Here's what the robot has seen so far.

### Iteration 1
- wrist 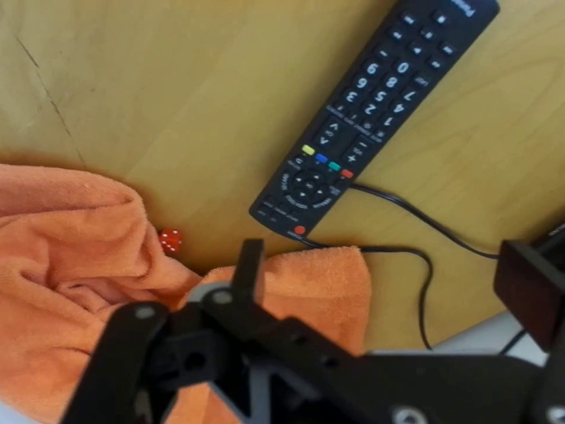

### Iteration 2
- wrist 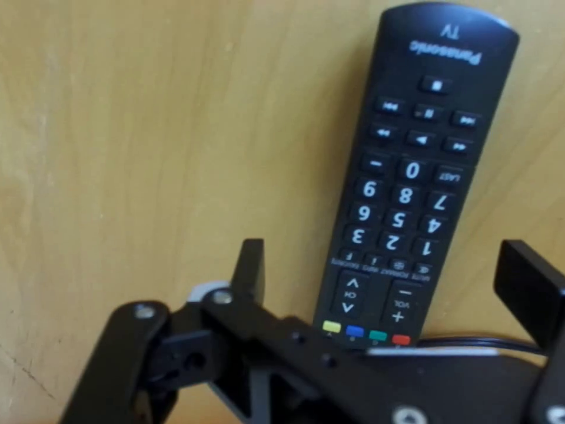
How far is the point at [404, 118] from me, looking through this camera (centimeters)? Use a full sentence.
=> The camera sees the point at [404, 118] at a depth of 16.2 cm.
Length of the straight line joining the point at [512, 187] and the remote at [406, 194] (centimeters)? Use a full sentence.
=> As the crow flies, the point at [512, 187] to the remote at [406, 194] is 6.0 cm.
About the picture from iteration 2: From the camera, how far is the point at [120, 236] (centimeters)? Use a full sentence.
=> Seen from the camera, the point at [120, 236] lies at a depth of 22.5 cm.
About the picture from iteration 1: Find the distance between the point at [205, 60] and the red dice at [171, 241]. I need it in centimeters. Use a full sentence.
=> The actual distance between the point at [205, 60] and the red dice at [171, 241] is close to 17.1 cm.
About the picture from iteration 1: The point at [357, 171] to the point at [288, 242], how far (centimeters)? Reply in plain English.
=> Straight-line distance, the point at [357, 171] to the point at [288, 242]: 11.1 cm.
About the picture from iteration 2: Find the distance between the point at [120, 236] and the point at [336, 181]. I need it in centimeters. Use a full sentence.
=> The actual distance between the point at [120, 236] and the point at [336, 181] is close to 11.4 cm.
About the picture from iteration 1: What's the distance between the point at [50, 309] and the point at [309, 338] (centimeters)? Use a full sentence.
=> From the point at [50, 309] to the point at [309, 338] it is 32.5 cm.
